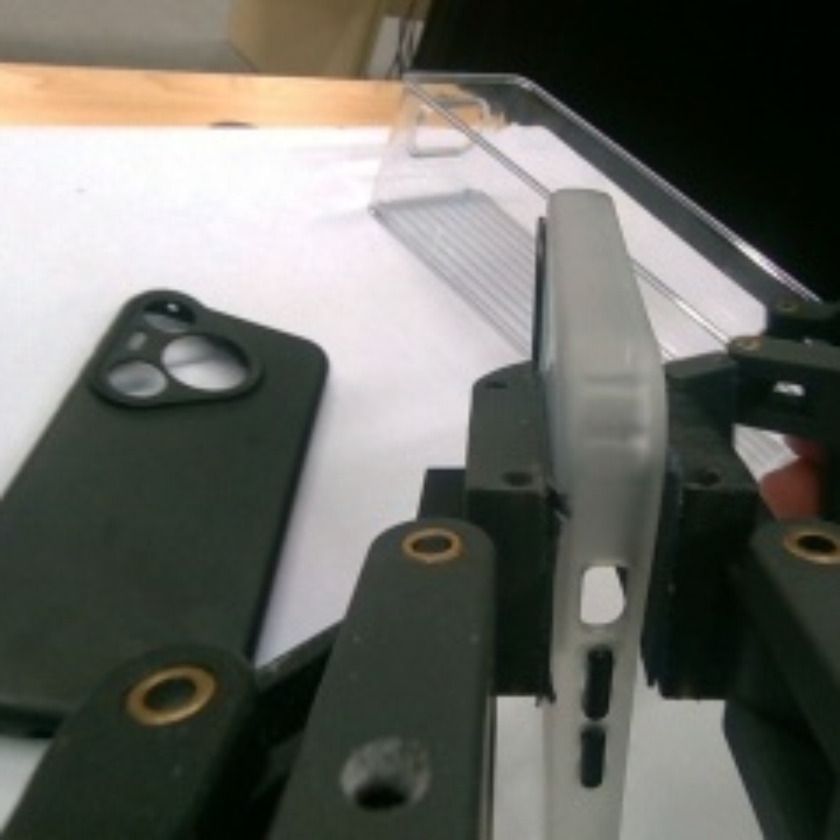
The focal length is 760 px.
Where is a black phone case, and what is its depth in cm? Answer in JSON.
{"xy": [117, 561], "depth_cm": 20.6}
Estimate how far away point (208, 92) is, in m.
0.48
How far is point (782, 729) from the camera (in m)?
0.07
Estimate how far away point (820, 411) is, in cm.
16.8
